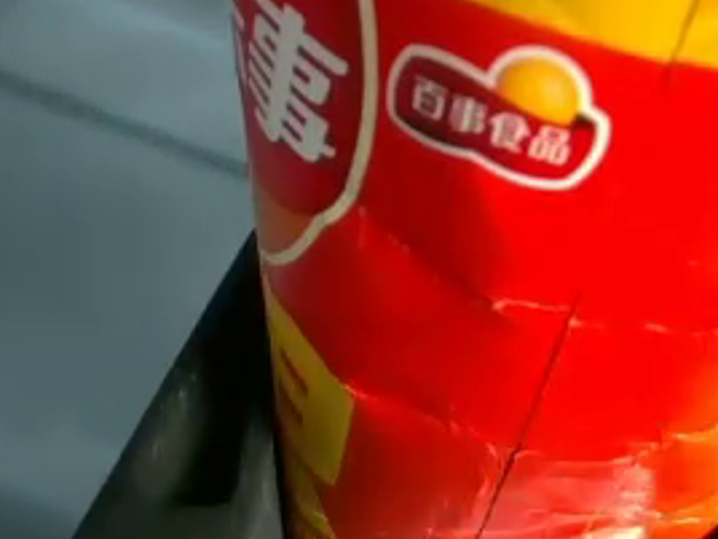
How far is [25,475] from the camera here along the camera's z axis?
216 millimetres

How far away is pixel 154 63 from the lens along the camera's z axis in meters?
0.32

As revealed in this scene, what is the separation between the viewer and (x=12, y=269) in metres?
0.25

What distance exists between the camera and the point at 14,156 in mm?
280

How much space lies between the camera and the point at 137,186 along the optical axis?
280 millimetres

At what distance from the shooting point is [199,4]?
0.34m

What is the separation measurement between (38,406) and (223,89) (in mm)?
136

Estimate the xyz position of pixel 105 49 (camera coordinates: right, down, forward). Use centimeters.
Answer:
(-9.0, -7.8, 32.0)

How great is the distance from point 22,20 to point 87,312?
5.25 inches

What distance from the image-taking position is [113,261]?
0.26 metres

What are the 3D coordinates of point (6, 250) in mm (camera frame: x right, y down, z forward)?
(-101, -5, 257)

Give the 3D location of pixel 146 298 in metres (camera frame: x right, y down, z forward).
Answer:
(-0.060, 0.009, 0.254)

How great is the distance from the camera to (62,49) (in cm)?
31.6

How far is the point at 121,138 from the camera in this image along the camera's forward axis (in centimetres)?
29.2
